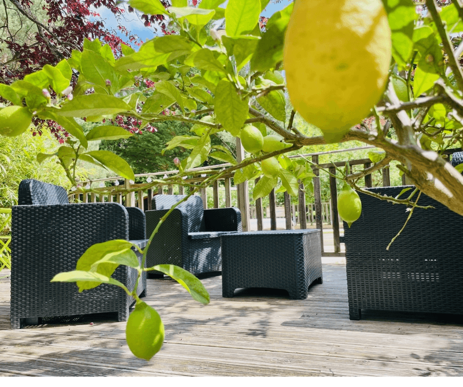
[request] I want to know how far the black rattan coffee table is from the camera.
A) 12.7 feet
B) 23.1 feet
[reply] A)
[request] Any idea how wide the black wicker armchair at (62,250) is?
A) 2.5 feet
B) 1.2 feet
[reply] A)
